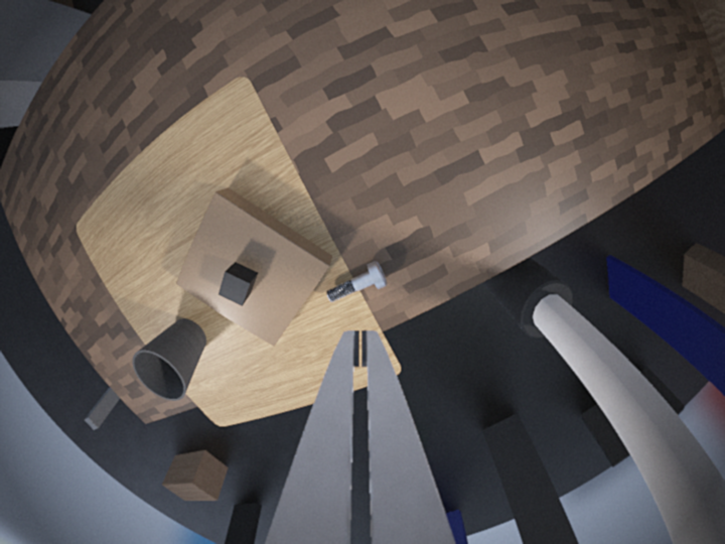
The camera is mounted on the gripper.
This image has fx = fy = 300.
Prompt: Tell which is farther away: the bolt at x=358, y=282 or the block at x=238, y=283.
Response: the bolt

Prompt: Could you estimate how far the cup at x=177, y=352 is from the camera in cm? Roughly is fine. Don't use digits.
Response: thirty centimetres

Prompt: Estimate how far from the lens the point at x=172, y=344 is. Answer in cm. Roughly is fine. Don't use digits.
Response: thirty-one centimetres

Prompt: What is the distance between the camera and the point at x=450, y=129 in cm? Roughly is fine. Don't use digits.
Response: twenty-eight centimetres

